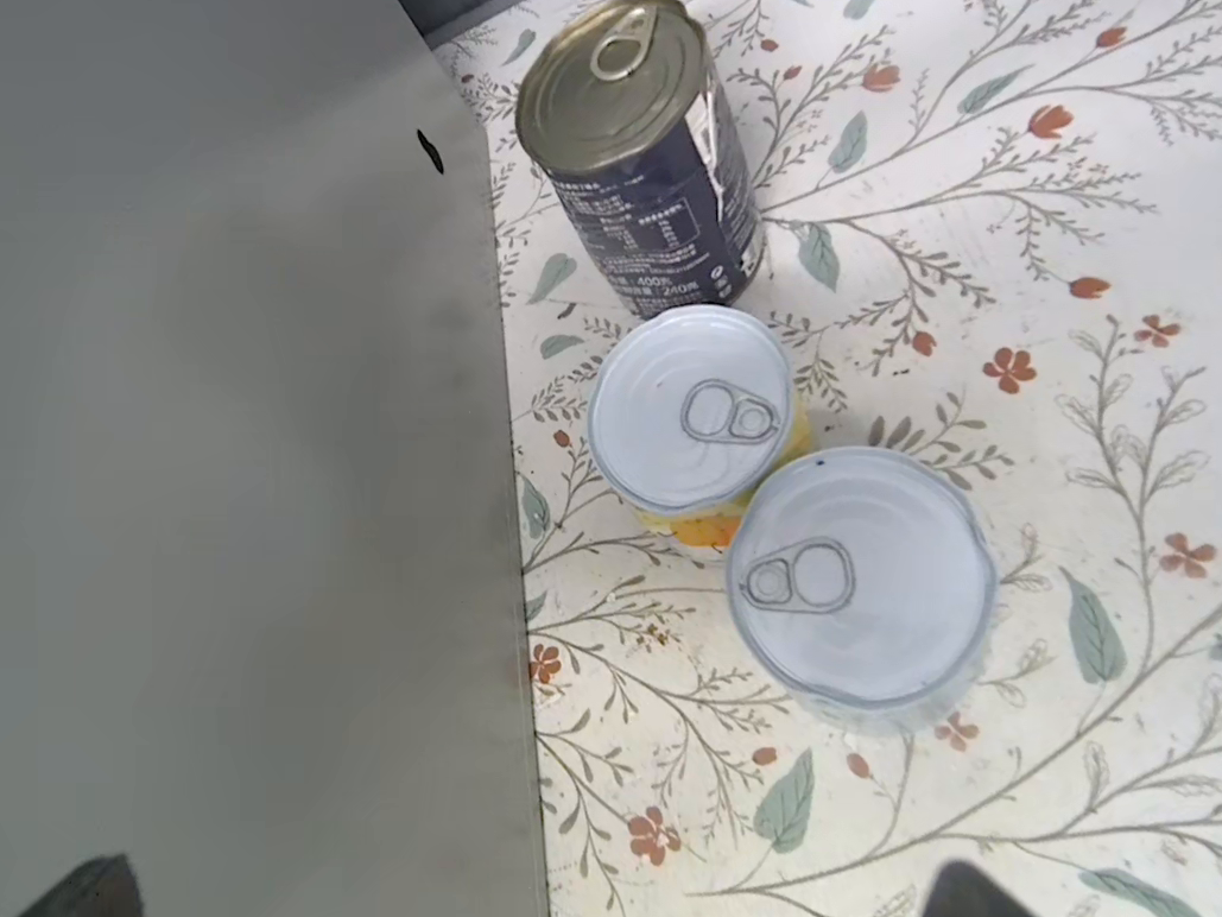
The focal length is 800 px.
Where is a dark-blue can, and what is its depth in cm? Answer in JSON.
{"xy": [645, 152], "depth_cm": 27.7}
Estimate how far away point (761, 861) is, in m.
0.274
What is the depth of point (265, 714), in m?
0.197
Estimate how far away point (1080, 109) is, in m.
0.321
